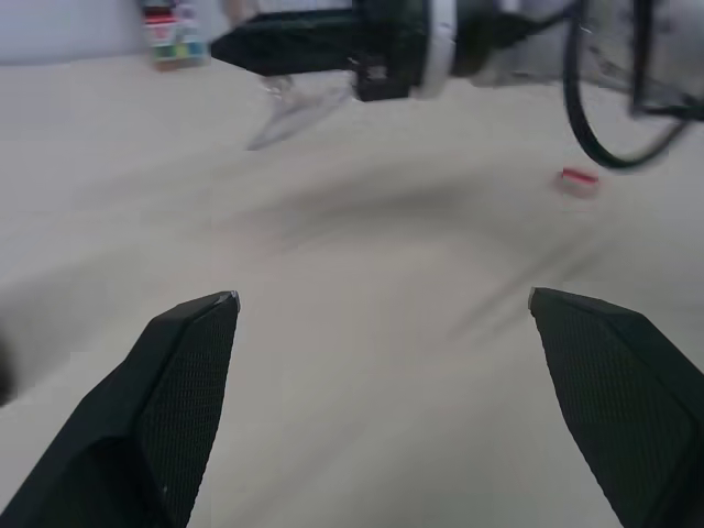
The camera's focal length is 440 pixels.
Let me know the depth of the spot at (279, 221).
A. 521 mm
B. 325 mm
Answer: B
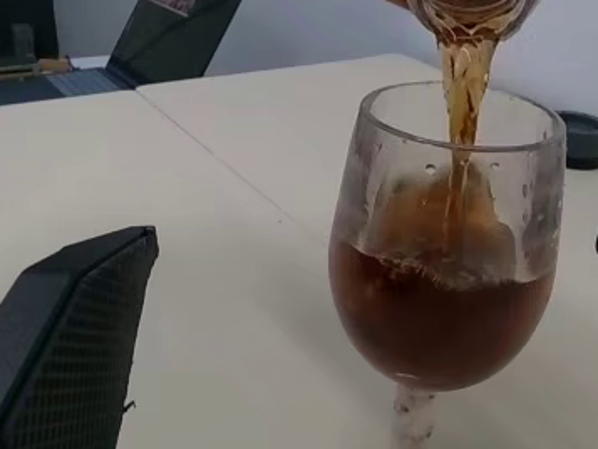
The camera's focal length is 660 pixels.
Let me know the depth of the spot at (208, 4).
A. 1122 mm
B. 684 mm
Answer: A
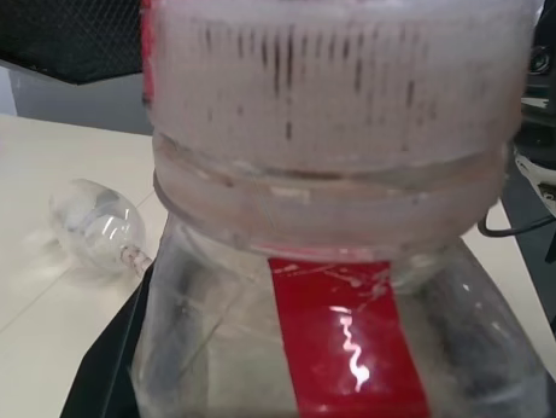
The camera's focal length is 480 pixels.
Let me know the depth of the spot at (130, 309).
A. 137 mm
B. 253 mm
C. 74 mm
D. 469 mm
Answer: C
